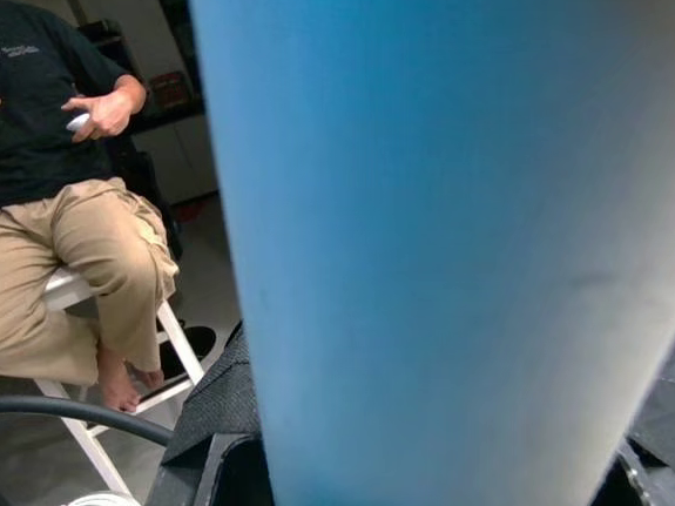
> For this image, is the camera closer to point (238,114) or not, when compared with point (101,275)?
yes
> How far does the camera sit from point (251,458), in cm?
6.6 cm
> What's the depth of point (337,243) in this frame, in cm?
4.7 cm
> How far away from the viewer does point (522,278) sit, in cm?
4.6 cm
